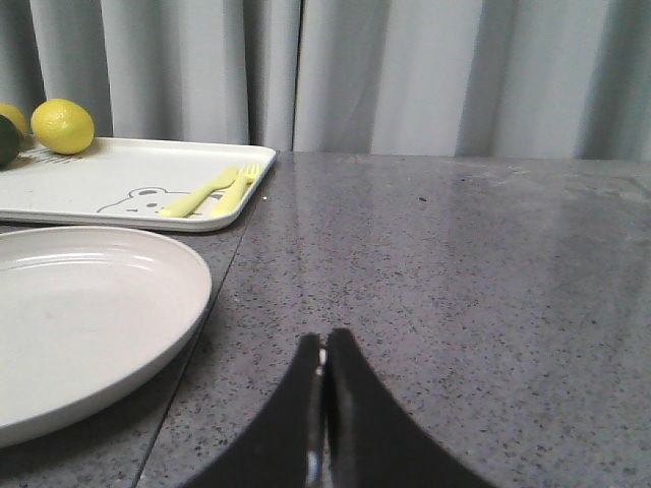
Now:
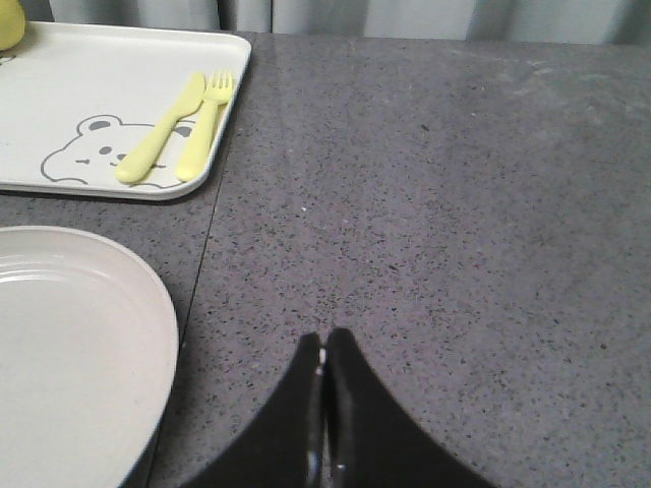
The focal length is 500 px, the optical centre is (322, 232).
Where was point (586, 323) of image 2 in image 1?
[576, 308]
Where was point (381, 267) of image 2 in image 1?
[388, 273]
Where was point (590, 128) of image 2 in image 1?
[566, 202]
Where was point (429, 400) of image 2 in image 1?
[434, 349]
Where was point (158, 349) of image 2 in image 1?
[191, 303]
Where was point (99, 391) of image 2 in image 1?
[135, 338]
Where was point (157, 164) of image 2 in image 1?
[194, 212]
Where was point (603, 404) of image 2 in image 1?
[598, 356]
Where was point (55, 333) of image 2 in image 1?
[99, 305]
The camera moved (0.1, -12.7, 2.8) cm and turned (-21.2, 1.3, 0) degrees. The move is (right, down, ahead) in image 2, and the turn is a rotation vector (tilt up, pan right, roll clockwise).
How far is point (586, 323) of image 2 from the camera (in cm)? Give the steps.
Match in image 1: (576, 308)
Lens distortion: small
Corrected for the turn = (576, 308) rotated by (21.2, -1.3, 0) degrees = (565, 121)
Parallax in y = 121 − 323 = -202 px
Pixels from centre = 121 − 232 = -111 px
Depth = (focal length × move down − pixels from centre × move ahead) / parallax = (500 × (-12.7) − (-111) × 2.8) / (-202) = (-6350 − (-310.8)) / (-202) = -6039.2 / (-202) = 29.9 cm
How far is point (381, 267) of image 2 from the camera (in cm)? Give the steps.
Match in image 1: (388, 273)
Lens distortion: small
Corrected for the turn = (388, 273) rotated by (21.2, -1.3, 0) degrees = (379, 84)
Parallax in y = 84 − 267 = -183 px
Pixels from centre = 84 − 232 = -148 px
Depth = (focal length × move down − pixels from centre × move ahead) / parallax = (500 × (-12.7) − (-148) × 2.8) / (-183) = (-6350 − (-414.4)) / (-183) = -5935.6 / (-183) = 32.4 cm
